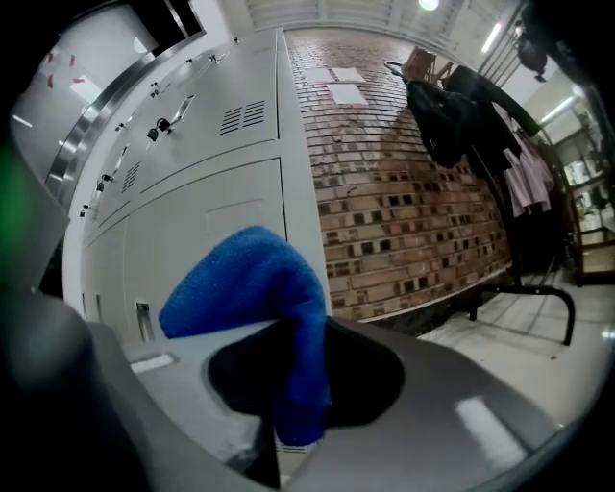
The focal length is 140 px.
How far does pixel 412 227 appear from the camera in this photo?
1.808ft

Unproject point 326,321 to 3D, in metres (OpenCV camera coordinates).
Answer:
(0.012, 0.052, 0.092)

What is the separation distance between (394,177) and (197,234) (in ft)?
2.50

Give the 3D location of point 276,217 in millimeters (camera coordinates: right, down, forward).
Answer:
(-29, -25, 130)

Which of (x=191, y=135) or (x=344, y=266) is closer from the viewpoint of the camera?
(x=191, y=135)

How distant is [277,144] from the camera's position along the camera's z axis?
0.472 ft

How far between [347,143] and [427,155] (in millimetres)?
476

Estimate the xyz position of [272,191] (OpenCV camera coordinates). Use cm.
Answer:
(-3.5, -5.2, 13.5)

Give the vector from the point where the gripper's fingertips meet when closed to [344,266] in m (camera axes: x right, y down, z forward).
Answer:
(0.148, 0.030, 0.442)

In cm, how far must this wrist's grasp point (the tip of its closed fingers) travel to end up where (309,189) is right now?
10.9

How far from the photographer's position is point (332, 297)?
536mm

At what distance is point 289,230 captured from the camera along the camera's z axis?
12.8 cm

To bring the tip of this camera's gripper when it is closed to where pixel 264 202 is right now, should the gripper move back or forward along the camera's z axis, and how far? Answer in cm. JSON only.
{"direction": "forward", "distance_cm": 2.7}

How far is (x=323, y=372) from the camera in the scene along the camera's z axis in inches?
3.21

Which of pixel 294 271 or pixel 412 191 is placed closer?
pixel 294 271

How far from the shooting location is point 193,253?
0.431 feet

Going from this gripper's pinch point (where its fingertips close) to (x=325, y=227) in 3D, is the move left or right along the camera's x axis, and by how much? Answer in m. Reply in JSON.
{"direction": "right", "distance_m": 0.076}

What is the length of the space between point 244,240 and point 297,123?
0.520 ft

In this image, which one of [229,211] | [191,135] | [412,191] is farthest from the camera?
[412,191]

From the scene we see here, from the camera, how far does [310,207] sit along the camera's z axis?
0.13 meters

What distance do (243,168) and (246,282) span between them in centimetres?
12.4

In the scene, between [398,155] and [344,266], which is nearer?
[344,266]

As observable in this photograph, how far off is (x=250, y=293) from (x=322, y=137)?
2.678ft

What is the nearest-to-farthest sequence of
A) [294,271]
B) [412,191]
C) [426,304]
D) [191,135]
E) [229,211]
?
[294,271] < [229,211] < [191,135] < [426,304] < [412,191]

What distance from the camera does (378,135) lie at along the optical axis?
2.087ft

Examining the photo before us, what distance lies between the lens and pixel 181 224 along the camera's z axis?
0.14 m

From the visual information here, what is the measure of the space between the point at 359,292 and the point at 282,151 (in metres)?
0.53
